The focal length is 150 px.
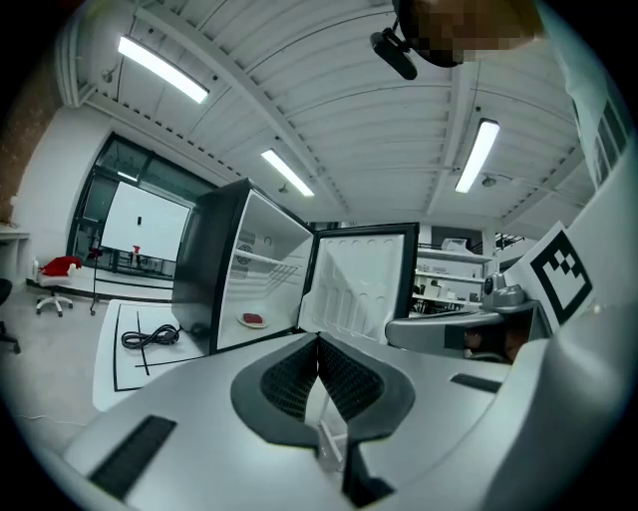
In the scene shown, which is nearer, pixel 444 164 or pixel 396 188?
pixel 444 164

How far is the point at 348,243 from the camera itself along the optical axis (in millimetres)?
564

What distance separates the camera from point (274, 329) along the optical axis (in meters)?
0.526

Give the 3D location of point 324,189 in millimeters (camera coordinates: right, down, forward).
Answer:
(127, -1291, 2877)

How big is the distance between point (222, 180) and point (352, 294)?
12.824ft

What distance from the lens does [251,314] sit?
540mm

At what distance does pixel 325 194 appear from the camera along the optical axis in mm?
3245

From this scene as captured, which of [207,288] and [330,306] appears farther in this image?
[330,306]

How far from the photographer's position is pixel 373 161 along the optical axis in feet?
6.695

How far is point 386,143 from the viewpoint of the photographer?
163.5 centimetres

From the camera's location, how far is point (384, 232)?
464mm

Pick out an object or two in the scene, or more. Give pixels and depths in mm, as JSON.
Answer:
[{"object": "plate", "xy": [243, 322], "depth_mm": 490}]

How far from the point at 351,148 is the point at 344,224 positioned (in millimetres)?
2449

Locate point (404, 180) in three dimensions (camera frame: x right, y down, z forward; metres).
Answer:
(1.465, -1.253, 2.220)

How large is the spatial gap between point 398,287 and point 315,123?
7.125 ft

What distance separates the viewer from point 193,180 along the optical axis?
2.740 meters

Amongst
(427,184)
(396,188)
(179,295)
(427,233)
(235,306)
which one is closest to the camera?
(179,295)

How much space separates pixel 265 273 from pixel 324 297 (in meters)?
0.322
